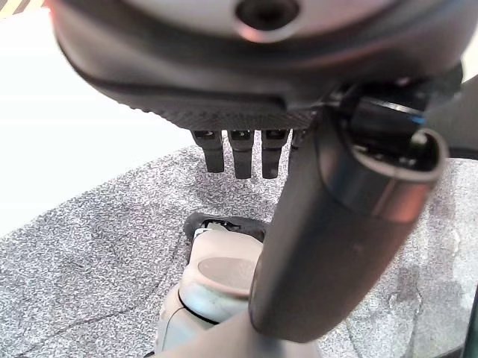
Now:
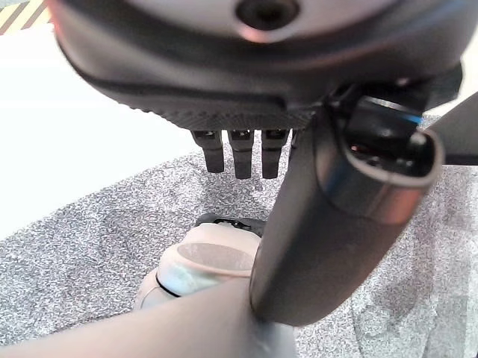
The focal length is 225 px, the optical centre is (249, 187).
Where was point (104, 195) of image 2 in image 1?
[86, 199]
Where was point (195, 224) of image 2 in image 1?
[183, 225]
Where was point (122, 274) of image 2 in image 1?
[111, 279]
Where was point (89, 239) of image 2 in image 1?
[74, 245]
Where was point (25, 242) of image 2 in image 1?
[7, 251]
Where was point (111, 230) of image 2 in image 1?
[96, 235]
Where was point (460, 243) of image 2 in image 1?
[445, 231]
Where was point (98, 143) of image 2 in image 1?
[76, 145]
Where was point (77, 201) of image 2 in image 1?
[58, 206]
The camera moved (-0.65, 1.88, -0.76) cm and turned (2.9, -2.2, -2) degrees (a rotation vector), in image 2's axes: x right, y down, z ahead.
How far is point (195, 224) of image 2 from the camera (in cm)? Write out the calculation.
In image 1: (183, 225)
Lens distortion: small
Corrected for the turn = (183, 225) rotated by (-2.9, 2.2, 2) degrees = (190, 234)
Parallax in y = 234 - 224 = 10 px
Pixels from centre = 234 - 187 = 47 px
Depth = (focal length · move down - pixels from centre · move ahead) / parallax = (225 · 1.88 - 47 · (-0.76)) / 10 = (423 - (-35.72)) / 10 = 458.72 / 10 = 45.9 cm
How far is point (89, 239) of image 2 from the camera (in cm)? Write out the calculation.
In image 1: (74, 245)
Lens distortion: small
Corrected for the turn = (74, 245) rotated by (-2.9, 2.2, 2) degrees = (83, 250)
Parallax in y = 250 - 239 = 11 px
Pixels from centre = 250 - 187 = 63 px
Depth = (focal length · move down - pixels from centre · move ahead) / parallax = (225 · 1.88 - 63 · (-0.76)) / 11 = (423 - (-47.88)) / 11 = 470.88 / 11 = 42.8 cm
